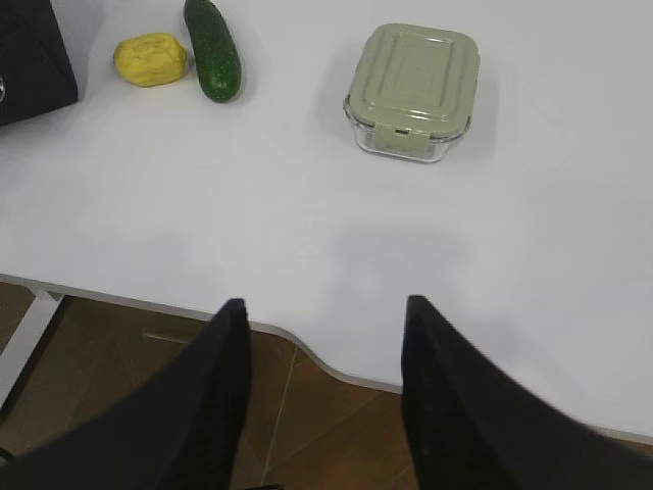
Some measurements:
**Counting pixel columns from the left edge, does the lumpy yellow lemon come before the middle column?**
Yes

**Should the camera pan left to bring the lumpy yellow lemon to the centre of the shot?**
Yes

